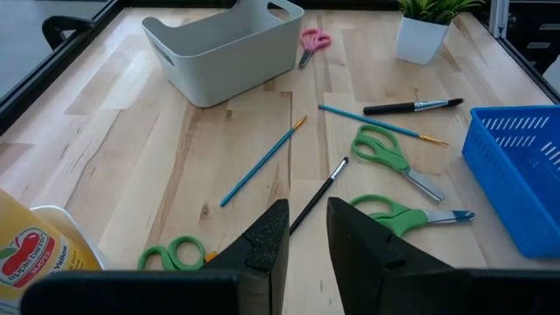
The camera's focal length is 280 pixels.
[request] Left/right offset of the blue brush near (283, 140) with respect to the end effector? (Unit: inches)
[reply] Left 0.4 inches
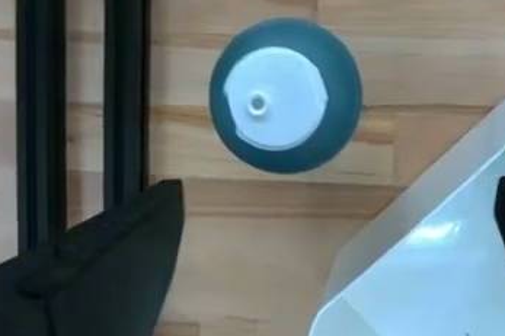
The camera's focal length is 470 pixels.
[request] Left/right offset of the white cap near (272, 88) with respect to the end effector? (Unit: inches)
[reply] Left 0.7 inches
